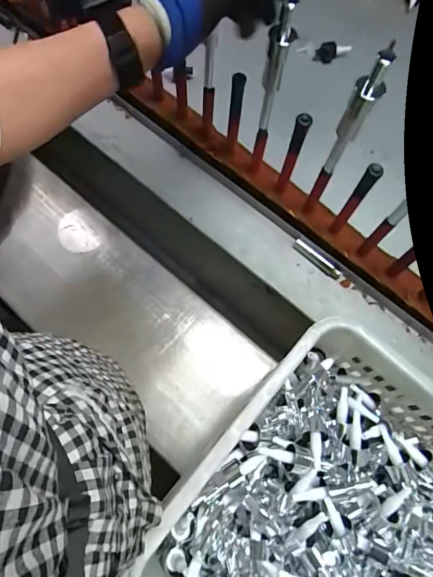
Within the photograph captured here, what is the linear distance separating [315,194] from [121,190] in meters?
0.360

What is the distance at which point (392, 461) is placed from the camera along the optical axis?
16.84 inches

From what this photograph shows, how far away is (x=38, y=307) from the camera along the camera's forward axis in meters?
0.710

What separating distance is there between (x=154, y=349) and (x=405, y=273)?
43.1cm

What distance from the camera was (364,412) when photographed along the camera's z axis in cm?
45.8

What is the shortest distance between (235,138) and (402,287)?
339 millimetres

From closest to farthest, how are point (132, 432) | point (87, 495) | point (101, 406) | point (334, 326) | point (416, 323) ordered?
point (87, 495), point (101, 406), point (132, 432), point (334, 326), point (416, 323)

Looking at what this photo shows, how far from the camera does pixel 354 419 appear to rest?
1.440 ft

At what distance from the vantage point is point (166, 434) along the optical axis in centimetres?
62.9

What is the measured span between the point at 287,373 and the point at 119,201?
0.499 m

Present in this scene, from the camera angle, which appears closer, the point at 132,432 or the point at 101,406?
the point at 101,406

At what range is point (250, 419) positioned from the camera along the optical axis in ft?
1.246

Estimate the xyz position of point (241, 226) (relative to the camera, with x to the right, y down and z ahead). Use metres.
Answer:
(0.038, -0.094, 0.578)

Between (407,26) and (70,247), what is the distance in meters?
0.868

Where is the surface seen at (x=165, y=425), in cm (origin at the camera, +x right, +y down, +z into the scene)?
(-8.6, 23.1, 63.8)

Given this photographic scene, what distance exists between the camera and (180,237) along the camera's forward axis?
0.700 m

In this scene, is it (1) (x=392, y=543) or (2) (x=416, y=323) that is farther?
(2) (x=416, y=323)

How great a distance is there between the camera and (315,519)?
1.296 ft

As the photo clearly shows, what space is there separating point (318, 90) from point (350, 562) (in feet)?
2.674

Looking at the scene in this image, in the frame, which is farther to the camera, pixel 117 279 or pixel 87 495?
pixel 117 279

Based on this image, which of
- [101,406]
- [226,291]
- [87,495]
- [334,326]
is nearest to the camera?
[87,495]

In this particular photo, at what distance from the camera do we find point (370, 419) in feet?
1.497

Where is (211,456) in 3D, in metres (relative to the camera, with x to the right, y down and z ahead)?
(-0.005, 0.163, 0.367)
